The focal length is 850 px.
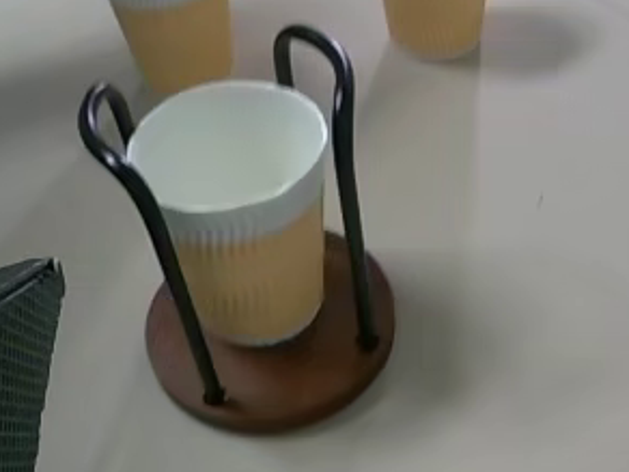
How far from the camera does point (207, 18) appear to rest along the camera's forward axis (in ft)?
1.457

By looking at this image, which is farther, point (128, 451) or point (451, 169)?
point (451, 169)

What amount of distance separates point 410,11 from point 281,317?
21.9 centimetres

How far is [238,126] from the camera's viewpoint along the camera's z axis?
0.307m

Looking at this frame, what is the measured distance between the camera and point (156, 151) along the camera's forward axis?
29.7cm

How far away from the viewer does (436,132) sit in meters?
0.431

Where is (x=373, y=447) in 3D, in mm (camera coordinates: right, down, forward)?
(21, 76, 313)

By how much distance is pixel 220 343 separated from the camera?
0.342 m

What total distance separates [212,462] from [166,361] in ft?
0.153

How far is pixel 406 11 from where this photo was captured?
457mm

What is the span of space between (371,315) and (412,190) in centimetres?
9.4

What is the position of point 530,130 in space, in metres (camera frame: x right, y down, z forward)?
(0.107, -0.052, 0.425)

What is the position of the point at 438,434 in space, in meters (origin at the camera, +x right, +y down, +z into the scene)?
(0.044, 0.071, 0.314)

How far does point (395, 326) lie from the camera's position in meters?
0.342

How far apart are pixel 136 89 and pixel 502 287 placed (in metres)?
0.249

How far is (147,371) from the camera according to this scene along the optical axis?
0.345 metres

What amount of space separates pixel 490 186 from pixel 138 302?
0.553 ft

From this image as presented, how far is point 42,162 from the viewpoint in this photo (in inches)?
17.85

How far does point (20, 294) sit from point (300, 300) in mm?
223
